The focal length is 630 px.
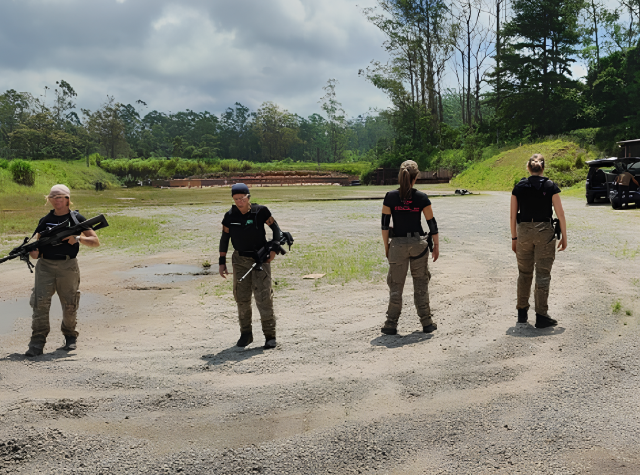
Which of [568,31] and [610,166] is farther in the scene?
[568,31]

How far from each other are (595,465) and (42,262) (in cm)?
657

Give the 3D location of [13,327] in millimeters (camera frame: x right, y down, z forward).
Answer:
(-4279, 1270, 9437)

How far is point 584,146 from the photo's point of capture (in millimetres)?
48940

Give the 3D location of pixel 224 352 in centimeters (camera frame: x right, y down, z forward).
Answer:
(-108, 134, 745)

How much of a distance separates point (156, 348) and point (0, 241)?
13.5 meters

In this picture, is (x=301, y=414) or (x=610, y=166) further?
(x=610, y=166)

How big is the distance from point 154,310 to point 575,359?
6.45 metres

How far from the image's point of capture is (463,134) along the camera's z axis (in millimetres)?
62903

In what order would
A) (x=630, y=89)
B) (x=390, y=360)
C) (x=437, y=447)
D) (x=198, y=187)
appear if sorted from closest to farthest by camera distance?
(x=437, y=447) < (x=390, y=360) < (x=630, y=89) < (x=198, y=187)

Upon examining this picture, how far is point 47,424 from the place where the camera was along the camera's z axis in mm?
5528

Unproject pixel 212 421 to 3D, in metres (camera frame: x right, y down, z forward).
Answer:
(-0.89, 1.55, 5.40)

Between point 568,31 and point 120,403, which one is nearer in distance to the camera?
point 120,403

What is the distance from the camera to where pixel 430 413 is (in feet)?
17.0

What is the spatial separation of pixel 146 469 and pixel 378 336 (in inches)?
144

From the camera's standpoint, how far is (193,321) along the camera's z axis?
914cm

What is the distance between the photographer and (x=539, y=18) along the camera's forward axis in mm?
54325

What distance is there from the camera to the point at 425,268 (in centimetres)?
770

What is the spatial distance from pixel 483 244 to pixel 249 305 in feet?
29.2

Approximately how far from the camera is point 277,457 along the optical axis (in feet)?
15.2

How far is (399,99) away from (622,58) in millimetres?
24370

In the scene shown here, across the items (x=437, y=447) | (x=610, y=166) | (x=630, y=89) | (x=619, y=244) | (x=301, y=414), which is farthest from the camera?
(x=630, y=89)

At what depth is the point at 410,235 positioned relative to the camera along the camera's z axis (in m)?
7.66
